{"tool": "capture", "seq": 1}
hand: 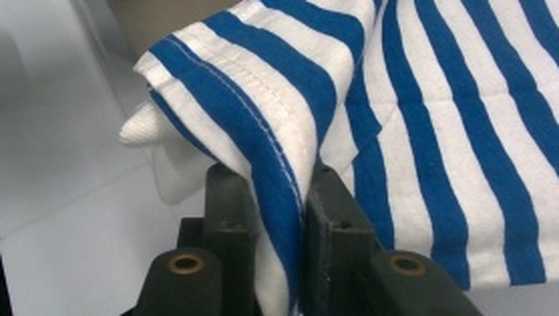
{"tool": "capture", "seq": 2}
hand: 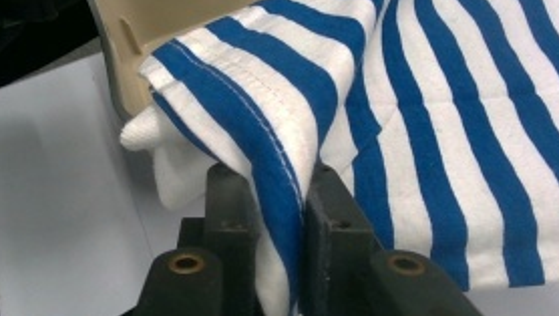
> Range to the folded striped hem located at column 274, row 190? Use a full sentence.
The camera is separated from the folded striped hem located at column 274, row 190 by 8.8 centimetres.
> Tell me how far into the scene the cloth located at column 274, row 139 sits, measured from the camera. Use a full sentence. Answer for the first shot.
The camera sees the cloth located at column 274, row 139 at a depth of 9.1 centimetres.
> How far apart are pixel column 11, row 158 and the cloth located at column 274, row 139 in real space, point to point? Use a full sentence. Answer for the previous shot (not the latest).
The real-world distance between pixel column 11, row 158 and the cloth located at column 274, row 139 is approximately 27.1 centimetres.
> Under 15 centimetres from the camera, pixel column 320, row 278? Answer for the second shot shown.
yes
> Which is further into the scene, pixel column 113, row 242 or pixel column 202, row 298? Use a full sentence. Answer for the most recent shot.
Out of pixel column 113, row 242 and pixel column 202, row 298, the one further from the camera is pixel column 113, row 242.
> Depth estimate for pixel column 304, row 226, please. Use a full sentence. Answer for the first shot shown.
The depth at pixel column 304, row 226 is 8.8 centimetres.
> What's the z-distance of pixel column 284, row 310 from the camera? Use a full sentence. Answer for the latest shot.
Looking through the camera, pixel column 284, row 310 is about 8.6 centimetres away.
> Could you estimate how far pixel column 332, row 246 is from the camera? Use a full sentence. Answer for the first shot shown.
Seen from the camera, pixel column 332, row 246 lies at a depth of 7.5 centimetres.
